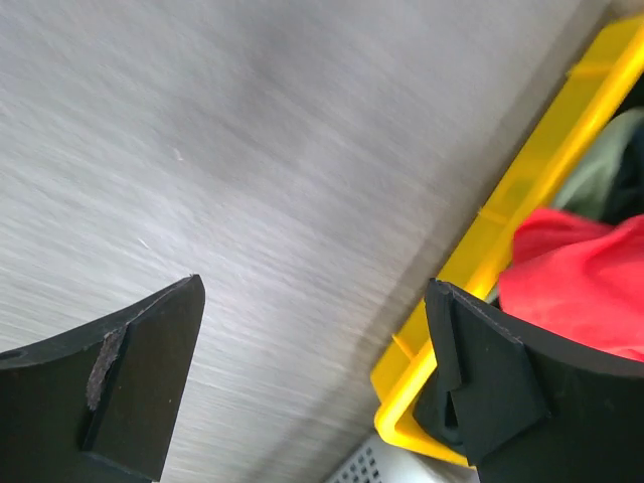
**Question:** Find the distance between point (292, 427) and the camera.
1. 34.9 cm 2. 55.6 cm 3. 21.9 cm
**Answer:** 1

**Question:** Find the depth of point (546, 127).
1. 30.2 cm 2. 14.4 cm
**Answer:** 1

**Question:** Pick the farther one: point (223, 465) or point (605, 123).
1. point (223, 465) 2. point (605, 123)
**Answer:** 1

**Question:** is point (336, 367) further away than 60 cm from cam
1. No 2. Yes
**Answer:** 1

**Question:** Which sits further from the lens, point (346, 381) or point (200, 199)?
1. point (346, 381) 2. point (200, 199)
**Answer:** 1

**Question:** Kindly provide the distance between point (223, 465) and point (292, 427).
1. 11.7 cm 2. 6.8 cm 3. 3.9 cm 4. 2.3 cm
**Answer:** 2

